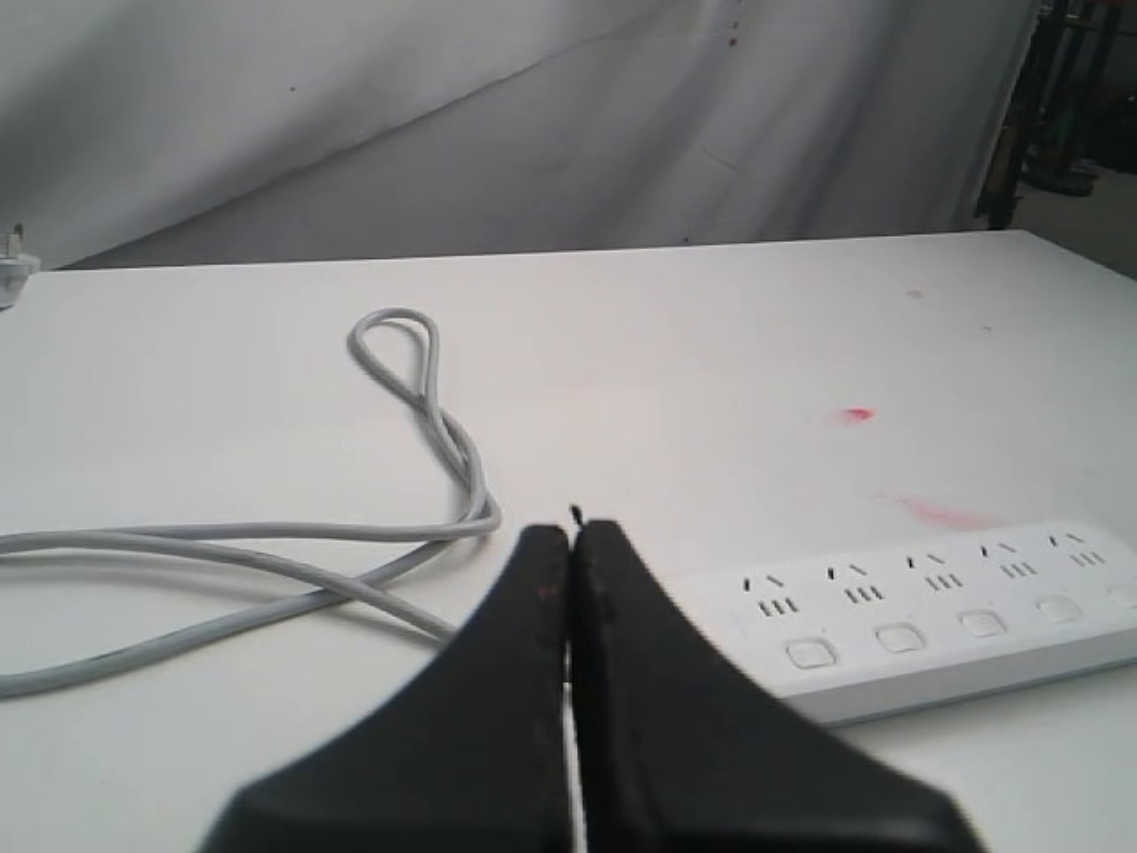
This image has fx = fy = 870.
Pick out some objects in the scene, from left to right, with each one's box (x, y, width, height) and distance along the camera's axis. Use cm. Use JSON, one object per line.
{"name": "gray cable", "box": [0, 309, 501, 389], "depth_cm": 48.6}
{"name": "white plastic button panel", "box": [664, 522, 473, 201], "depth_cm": 34.6}

